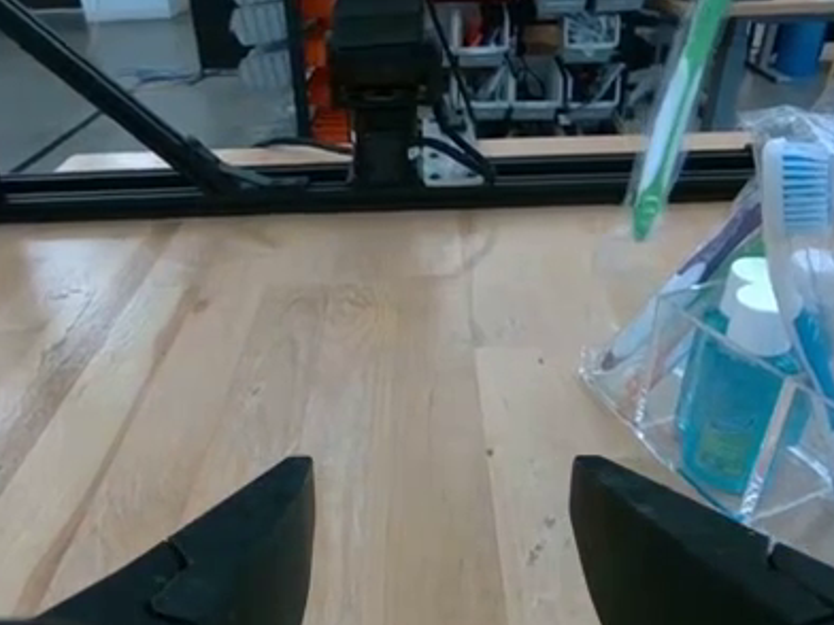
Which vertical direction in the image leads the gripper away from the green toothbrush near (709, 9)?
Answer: down
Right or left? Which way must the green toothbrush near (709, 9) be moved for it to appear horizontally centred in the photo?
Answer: left
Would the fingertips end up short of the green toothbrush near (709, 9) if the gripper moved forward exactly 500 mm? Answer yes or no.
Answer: No
